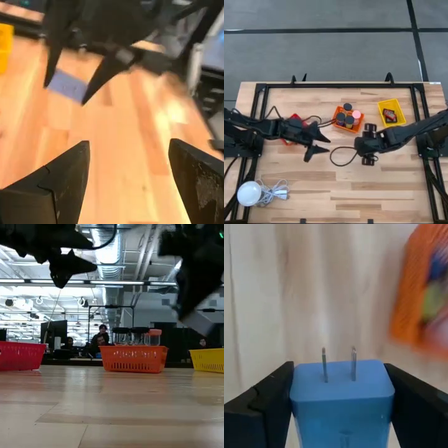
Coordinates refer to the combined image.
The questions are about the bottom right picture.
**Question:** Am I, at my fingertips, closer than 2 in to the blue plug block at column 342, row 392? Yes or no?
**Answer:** yes

